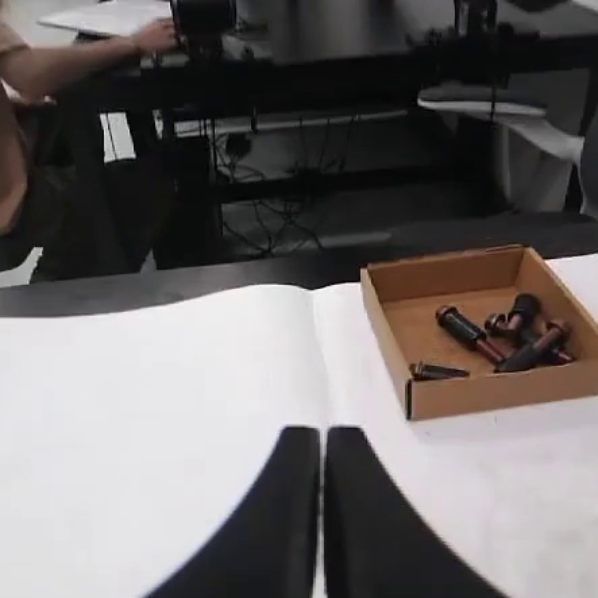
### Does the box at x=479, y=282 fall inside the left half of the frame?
no

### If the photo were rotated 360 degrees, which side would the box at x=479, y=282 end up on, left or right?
right

